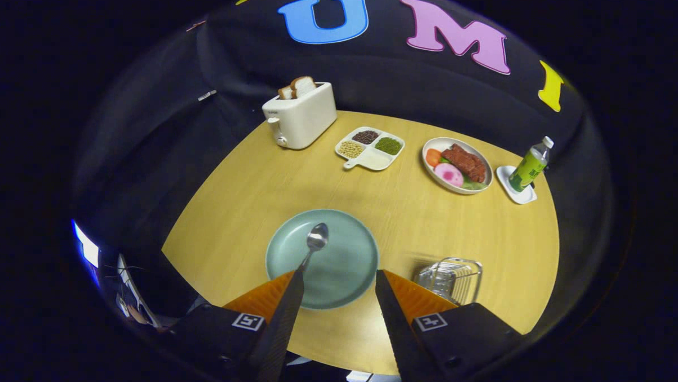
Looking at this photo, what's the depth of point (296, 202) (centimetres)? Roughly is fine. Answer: 40 centimeters
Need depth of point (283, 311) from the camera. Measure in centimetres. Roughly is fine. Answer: 8 centimeters
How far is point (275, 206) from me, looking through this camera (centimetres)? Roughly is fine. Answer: 40 centimeters
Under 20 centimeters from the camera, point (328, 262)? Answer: nope
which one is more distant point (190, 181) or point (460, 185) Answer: point (190, 181)
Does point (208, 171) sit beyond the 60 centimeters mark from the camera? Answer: yep
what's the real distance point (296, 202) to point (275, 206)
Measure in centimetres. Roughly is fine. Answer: 5 centimeters
